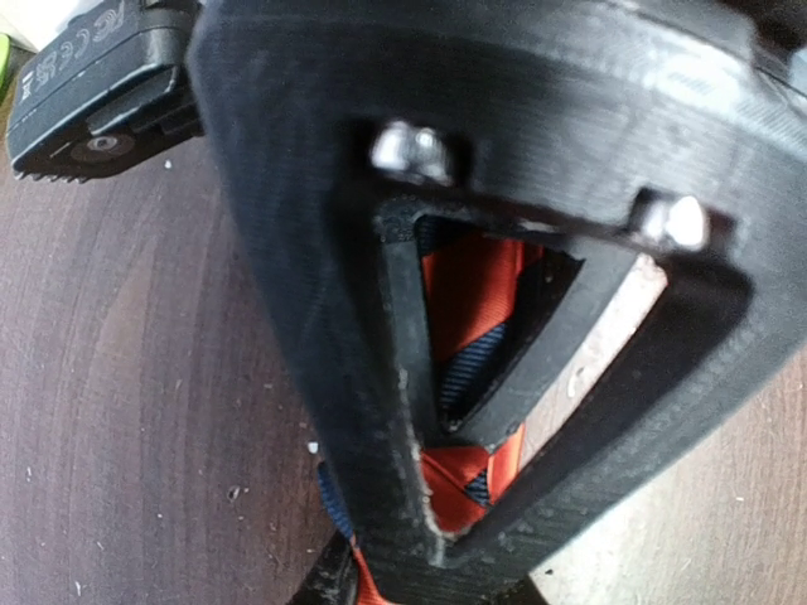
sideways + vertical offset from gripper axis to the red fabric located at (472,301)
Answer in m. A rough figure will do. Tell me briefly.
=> Move 0.01 m to the right and 0.05 m up.
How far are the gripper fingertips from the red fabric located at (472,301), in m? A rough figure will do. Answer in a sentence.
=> The separation between the fingertips and the red fabric located at (472,301) measures 0.06 m.
